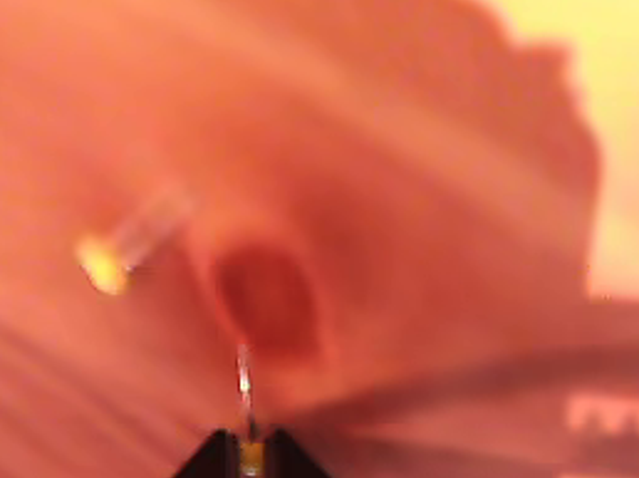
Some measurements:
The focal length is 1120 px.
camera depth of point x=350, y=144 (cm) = 12
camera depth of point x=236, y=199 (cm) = 12
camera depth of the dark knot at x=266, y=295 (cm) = 13
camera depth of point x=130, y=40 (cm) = 12
